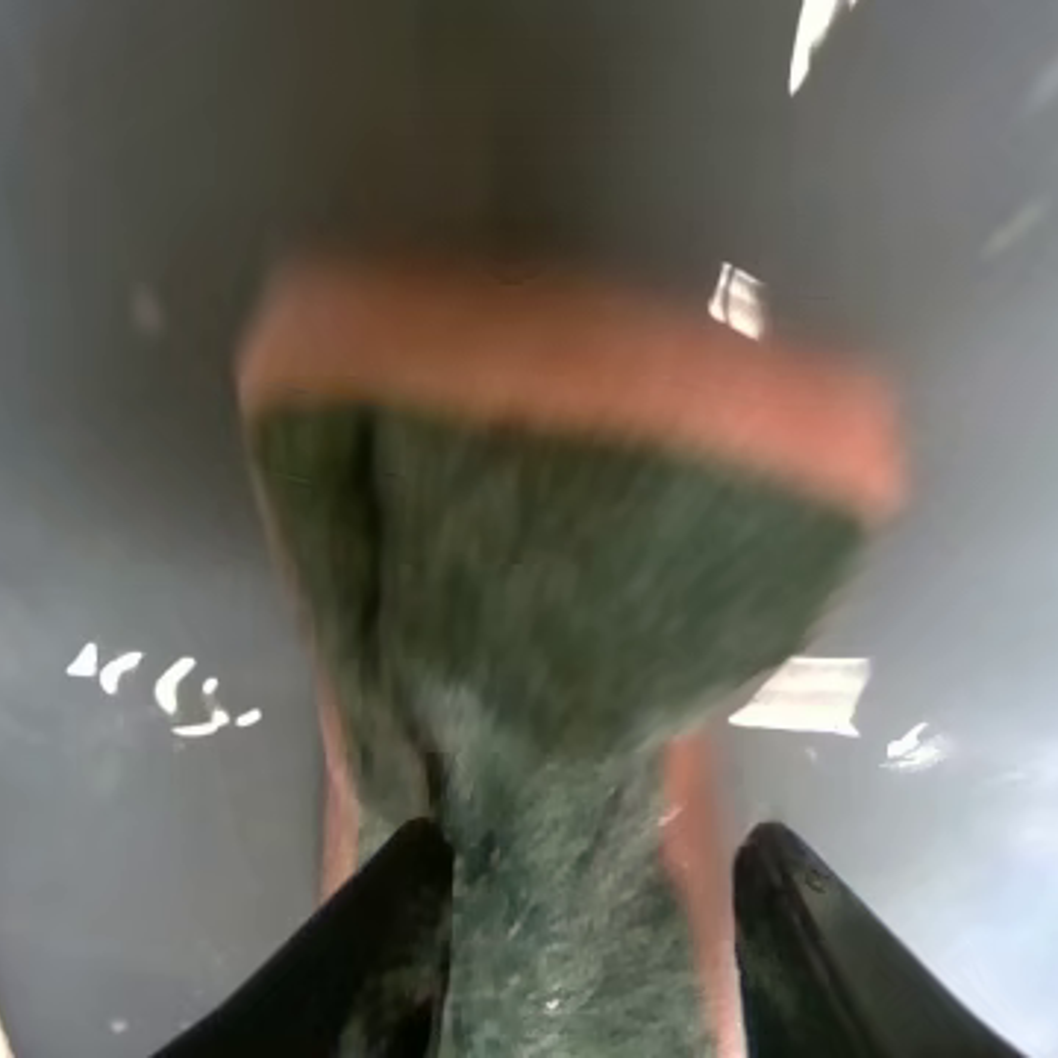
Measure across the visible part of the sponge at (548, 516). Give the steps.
Physical size ≈ 6.0 cm
Opposite edges: (453, 899), (606, 286)
Size in pixels = √((606 − 453)² + (899 − 286)²) = 632 px
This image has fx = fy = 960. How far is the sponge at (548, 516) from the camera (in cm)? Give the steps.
Distance from the camera = focal length × physical size ÷ size in pixels = 960 × 6.0 ÷ 632 = 9.1 cm
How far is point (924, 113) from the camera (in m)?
0.082
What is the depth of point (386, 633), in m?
0.093
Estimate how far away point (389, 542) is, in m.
0.090
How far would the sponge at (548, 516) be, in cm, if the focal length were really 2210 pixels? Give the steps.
Distance from the camera = focal length × physical size ÷ size in pixels = 2210 × 6.0 ÷ 632 = 21.0 cm
